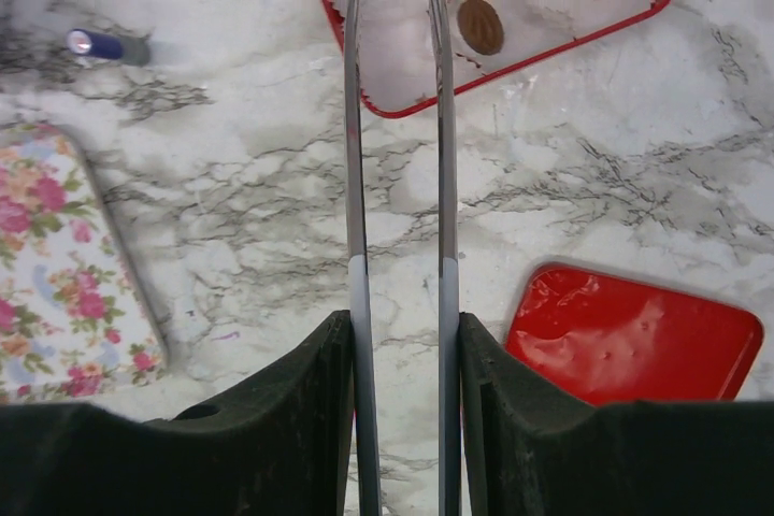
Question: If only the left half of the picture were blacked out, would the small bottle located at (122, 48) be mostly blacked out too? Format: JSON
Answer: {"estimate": "yes"}

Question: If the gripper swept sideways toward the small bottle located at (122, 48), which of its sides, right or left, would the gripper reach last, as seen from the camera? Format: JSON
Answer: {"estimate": "left"}

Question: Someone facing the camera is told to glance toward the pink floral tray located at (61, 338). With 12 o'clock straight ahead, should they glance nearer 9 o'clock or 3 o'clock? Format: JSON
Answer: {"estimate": "3 o'clock"}

